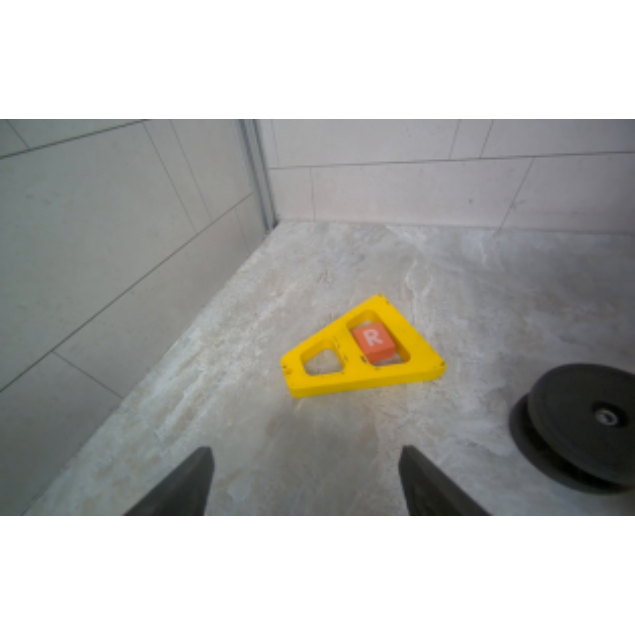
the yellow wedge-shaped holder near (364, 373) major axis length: 120 millimeters
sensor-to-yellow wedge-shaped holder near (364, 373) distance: 180 millimeters
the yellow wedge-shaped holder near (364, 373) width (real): 79 millimeters
